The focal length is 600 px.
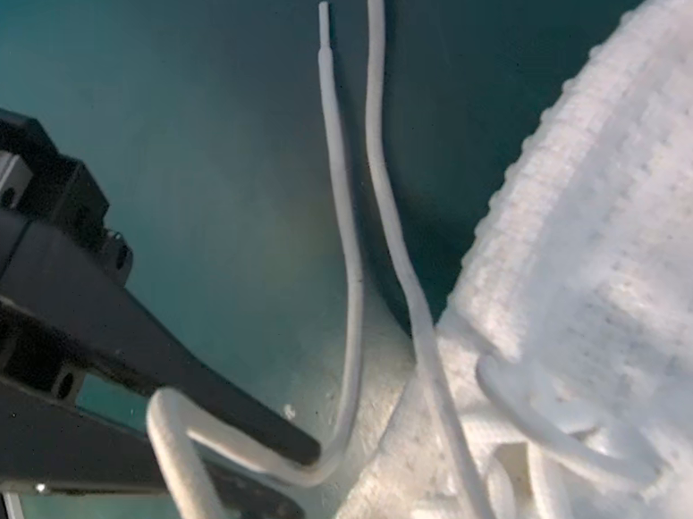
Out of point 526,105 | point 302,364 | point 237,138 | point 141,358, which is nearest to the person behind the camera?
point 141,358

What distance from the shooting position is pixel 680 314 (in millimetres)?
129

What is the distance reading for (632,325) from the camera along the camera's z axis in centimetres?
13.4

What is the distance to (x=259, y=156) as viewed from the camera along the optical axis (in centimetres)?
24.3

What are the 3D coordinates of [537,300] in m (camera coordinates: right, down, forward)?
(0.036, 0.007, 0.133)

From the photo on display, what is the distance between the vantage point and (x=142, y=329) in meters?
0.122

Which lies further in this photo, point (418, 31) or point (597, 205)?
point (418, 31)

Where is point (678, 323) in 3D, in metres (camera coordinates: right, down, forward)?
(0.059, 0.010, 0.129)

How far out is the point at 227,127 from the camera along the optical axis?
25.6 centimetres

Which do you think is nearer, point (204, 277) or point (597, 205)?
point (597, 205)

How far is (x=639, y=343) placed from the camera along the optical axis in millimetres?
133

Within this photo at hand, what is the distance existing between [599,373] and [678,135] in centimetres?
4.5

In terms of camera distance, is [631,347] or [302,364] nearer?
[631,347]

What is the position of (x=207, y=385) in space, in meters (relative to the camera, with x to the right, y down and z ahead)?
(-0.030, 0.024, 0.126)

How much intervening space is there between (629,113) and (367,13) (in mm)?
106

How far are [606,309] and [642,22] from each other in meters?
0.052

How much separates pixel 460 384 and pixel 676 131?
0.200 feet

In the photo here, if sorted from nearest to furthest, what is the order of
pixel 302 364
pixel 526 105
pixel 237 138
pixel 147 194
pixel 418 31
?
1. pixel 526 105
2. pixel 418 31
3. pixel 302 364
4. pixel 237 138
5. pixel 147 194

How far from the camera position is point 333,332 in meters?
0.218

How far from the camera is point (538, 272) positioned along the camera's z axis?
0.133 m

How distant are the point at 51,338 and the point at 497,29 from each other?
141 millimetres

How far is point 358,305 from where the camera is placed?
0.688ft

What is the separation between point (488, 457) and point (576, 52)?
3.83 inches
